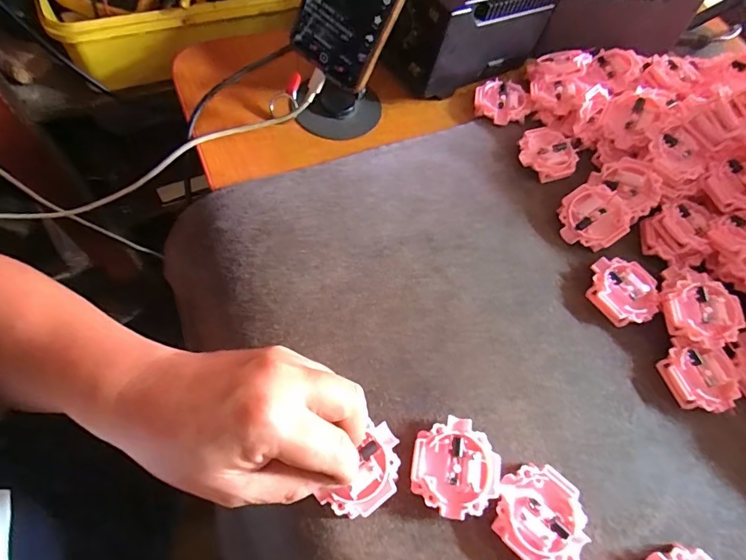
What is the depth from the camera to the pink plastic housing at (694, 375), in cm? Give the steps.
Edges: (661, 376), (738, 376)
Real size across the view ≈ 5.6 cm
Size in pixels = 738 - 661 = 77 px
Focal length ≈ 430 px
Distance from the camera = focal length * real size / size in pixels = 430 * 5.6 / 77 = 31.3 cm
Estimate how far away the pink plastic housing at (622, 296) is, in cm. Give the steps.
Edges: (585, 294), (659, 295)
Real size across the view ≈ 5.8 cm
Size in pixels = sqrt((659 - 585)^2 + (295 - 294)^2) = 74 px
Distance from the camera = focal length * real size / size in pixels = 430 * 5.8 / 74 = 33.7 cm
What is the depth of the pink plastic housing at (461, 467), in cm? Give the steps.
Edges: (453, 415), (453, 520)
Real size across the view ≈ 6.4 cm
Size in pixels = 520 - 415 = 105 px
Distance from the camera = focal length * real size / size in pixels = 430 * 6.4 / 105 = 26.2 cm
